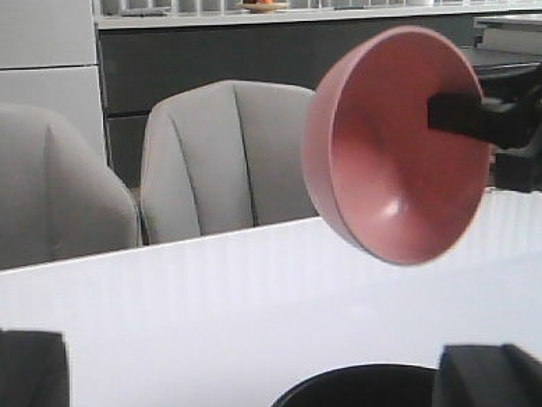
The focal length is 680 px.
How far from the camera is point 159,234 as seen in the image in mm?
1124

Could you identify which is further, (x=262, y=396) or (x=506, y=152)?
(x=262, y=396)

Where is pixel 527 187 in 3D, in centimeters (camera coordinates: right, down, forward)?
(12.8, -0.8, 34.5)

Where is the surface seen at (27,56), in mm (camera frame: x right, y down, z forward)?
(-1078, -648, 3032)

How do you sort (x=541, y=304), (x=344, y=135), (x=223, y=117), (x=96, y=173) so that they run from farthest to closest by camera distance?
(x=223, y=117), (x=96, y=173), (x=541, y=304), (x=344, y=135)

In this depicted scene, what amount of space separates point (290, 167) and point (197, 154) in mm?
185

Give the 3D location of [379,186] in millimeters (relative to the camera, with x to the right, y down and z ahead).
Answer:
(71, -11, 451)

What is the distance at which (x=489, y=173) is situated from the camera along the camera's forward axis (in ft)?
1.371

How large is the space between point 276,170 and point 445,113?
88.1cm

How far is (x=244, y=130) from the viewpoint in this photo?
1.304 m

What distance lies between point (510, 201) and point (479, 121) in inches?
28.64

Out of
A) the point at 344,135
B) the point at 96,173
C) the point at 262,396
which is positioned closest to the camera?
the point at 344,135

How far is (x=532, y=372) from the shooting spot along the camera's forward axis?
0.093 m

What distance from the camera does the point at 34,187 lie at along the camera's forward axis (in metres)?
1.111

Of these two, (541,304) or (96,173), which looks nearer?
(541,304)

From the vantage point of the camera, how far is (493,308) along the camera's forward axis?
2.421 ft

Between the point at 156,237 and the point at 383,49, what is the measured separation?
2.545ft

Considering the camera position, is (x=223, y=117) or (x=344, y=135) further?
(x=223, y=117)

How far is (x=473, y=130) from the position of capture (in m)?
0.417

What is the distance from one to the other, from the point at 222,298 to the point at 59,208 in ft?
1.505

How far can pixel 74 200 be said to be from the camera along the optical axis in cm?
110.0

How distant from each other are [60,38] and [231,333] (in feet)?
8.735

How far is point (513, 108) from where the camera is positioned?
394mm
